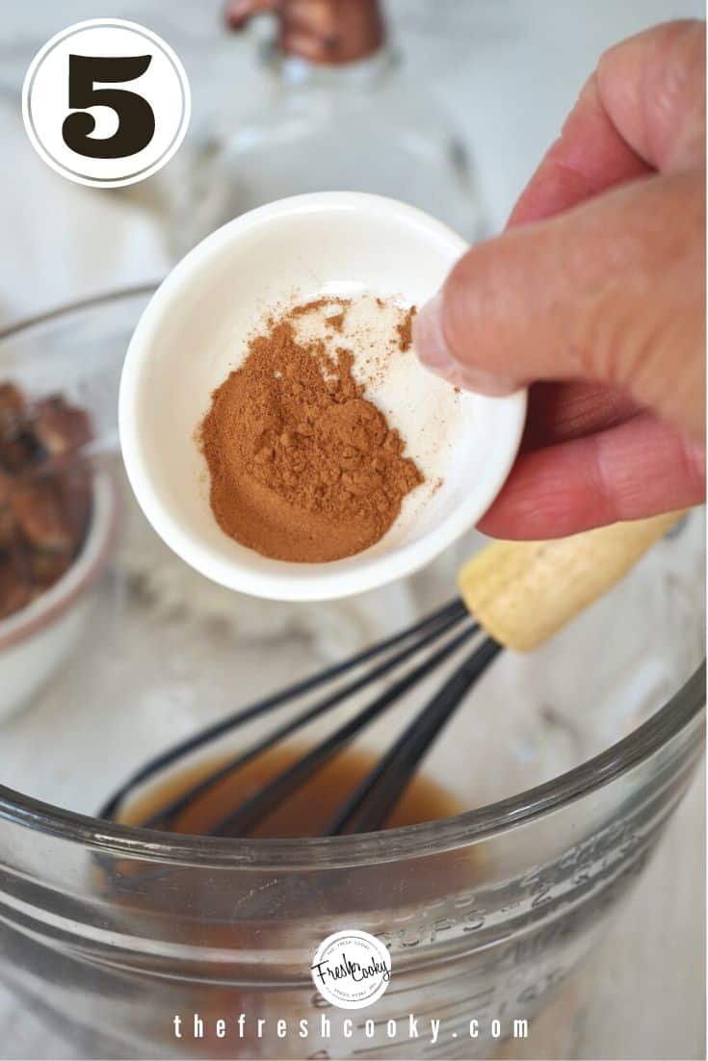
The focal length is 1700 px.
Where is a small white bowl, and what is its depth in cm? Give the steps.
Location: (218, 342)
Edges: (281, 600), (301, 195)
Size in pixels = sqrt((301 - 281)**2 + (600 - 195)**2) = 405 px
Real size ~ 7.7 cm
Distance from the camera = focal length * real size / size in pixels = 1700 * 7.7 / 405 = 32.3 cm
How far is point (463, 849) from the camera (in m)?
0.308
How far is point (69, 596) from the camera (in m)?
0.437
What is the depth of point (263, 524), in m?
0.326
